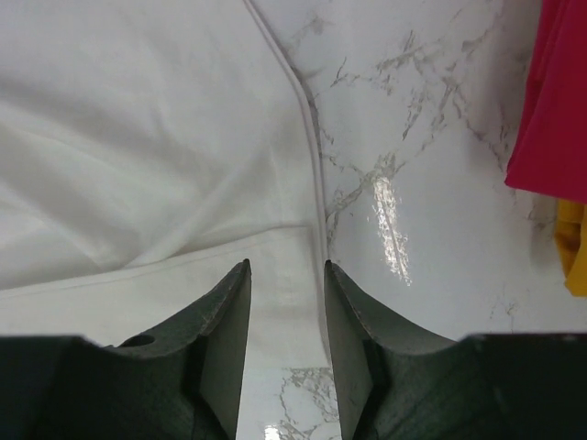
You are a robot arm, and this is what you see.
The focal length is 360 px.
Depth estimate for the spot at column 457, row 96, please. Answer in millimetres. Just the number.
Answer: 183
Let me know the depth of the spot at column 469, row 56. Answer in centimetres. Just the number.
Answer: 17.9
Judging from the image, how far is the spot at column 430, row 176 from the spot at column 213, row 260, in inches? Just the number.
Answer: 5.2
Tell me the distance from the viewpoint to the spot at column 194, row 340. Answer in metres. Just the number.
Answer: 0.073
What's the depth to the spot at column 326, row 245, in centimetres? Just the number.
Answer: 20.4
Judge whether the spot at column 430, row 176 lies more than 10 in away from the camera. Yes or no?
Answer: no
